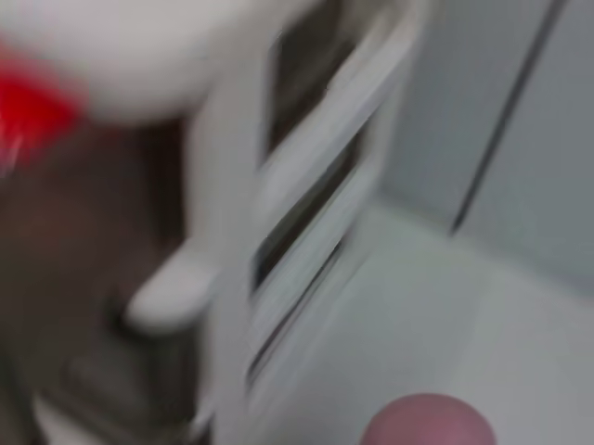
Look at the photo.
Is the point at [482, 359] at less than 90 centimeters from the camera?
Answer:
Yes.
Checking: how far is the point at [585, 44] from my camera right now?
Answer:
Approx. 37.2 centimeters.
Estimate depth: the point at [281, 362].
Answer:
Approx. 40.5 centimeters.
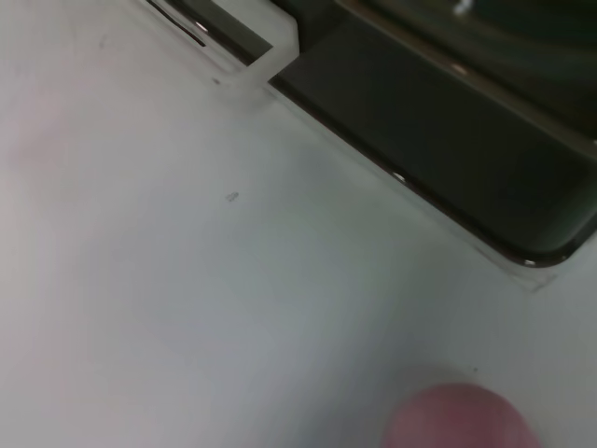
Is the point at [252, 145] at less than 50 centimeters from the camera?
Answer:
Yes.
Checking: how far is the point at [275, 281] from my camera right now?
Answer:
Approx. 25.3 centimeters.
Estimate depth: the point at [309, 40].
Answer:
Approx. 22.0 centimeters.
